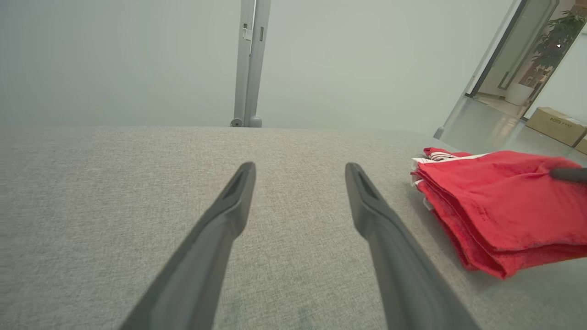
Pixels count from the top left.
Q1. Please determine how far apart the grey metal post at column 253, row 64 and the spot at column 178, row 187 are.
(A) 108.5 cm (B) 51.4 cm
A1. (B)

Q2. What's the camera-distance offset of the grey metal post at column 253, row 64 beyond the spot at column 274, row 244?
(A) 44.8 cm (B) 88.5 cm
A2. (A)

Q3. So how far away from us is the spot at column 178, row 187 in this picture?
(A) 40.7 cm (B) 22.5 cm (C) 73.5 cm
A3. (B)

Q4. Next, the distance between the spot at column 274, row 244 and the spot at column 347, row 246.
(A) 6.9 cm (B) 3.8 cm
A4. (A)

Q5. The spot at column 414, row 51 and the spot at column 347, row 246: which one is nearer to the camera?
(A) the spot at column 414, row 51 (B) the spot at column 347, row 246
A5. (B)

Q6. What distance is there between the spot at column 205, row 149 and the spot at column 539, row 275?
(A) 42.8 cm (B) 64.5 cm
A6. (A)

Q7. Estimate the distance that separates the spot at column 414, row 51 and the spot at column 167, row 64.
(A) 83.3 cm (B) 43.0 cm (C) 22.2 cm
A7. (A)

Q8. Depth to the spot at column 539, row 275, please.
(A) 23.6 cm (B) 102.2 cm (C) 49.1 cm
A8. (A)

